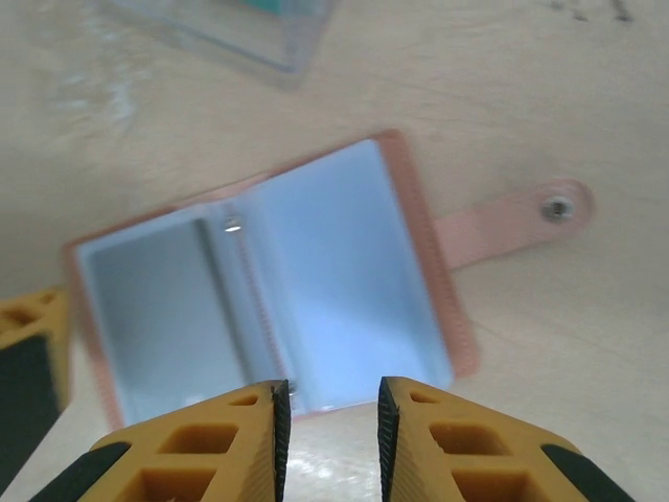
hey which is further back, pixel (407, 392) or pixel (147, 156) Pixel (147, 156)
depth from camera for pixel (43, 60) About 19.0 centimetres
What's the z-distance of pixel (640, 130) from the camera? About 16.5 centimetres
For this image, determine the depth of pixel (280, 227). About 17.8 centimetres
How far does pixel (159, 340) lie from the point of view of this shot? About 18.1 centimetres
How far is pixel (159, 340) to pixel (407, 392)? About 13.5 centimetres
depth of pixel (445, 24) About 17.3 centimetres
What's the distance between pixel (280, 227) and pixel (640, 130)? About 15.2 centimetres
